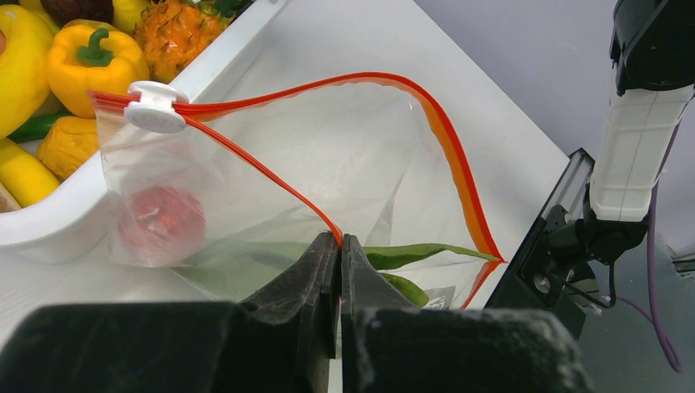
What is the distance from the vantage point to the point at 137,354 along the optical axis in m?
0.031

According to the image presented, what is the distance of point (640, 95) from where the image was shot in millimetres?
327

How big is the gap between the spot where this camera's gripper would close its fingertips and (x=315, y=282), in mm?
58

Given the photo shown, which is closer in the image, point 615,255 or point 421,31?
point 615,255

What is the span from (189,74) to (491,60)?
0.670 meters

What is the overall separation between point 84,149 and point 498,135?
0.623 m

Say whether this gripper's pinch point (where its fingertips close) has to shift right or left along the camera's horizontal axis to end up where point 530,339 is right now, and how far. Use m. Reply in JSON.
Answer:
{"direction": "right", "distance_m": 0.021}

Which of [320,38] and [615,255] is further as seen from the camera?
[320,38]

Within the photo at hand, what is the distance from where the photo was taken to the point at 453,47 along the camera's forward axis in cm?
73.7

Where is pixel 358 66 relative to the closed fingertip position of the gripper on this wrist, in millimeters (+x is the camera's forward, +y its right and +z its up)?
(433, 15, 236)

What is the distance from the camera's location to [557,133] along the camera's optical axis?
758 mm

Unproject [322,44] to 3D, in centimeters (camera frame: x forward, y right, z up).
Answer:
(57.2, -4.8, 25.2)

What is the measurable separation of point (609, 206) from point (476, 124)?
281 millimetres

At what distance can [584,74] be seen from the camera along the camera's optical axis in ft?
2.205

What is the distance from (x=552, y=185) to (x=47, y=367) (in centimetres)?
75.1

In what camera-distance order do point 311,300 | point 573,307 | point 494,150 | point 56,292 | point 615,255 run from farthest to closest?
point 494,150 → point 573,307 → point 615,255 → point 56,292 → point 311,300

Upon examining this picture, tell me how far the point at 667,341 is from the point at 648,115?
47.0cm

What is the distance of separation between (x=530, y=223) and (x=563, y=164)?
0.687 feet

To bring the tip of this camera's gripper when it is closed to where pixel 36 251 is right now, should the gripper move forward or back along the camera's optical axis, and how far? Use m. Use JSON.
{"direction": "forward", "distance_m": 0.115}

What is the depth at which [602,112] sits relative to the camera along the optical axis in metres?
0.692

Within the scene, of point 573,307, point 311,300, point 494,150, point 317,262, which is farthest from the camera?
point 494,150

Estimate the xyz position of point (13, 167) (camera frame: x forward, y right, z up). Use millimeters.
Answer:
(291, -280, 27)

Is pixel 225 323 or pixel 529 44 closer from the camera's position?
pixel 225 323

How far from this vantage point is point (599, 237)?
1.506 feet

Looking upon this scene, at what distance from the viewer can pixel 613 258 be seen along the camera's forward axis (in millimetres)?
474

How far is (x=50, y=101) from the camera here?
0.307 meters

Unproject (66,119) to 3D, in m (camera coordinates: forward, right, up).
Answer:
(0.306, -0.248, 0.071)
